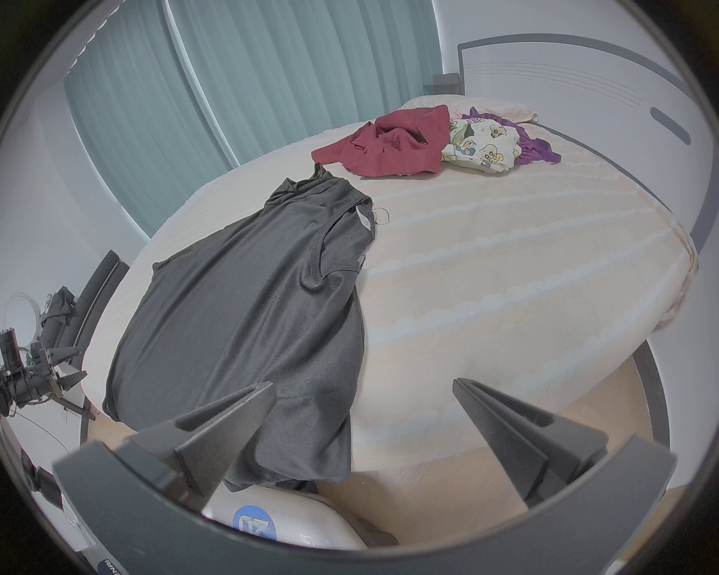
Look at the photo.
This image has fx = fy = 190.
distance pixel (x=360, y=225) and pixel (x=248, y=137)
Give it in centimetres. I'd say 169.6 cm.
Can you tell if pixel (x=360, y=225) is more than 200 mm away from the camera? yep
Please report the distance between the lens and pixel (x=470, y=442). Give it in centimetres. It's about 10.2 cm away.
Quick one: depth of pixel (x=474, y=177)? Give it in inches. Close to 11.6 in.
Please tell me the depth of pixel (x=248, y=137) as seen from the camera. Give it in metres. About 1.173 m from the camera.
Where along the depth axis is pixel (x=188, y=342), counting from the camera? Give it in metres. It's roughly 0.205 m from the lens.
